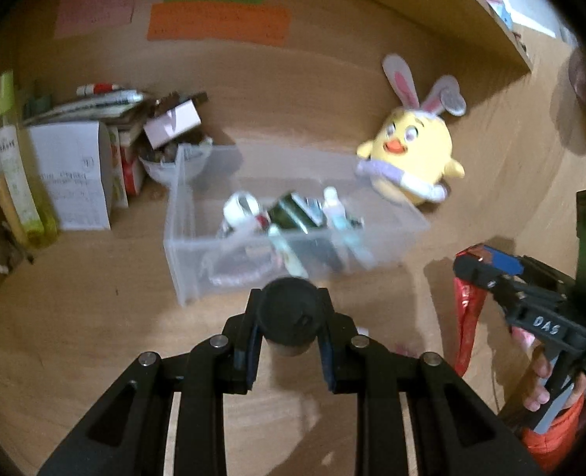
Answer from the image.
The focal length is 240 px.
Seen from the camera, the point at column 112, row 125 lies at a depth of 188 millimeters.
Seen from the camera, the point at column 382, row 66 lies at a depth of 330 millimeters.
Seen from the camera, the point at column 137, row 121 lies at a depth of 223 millimeters.
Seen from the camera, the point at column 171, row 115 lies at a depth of 244 millimeters.
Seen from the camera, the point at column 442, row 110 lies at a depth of 326 millimeters.
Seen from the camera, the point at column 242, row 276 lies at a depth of 194 millimeters.
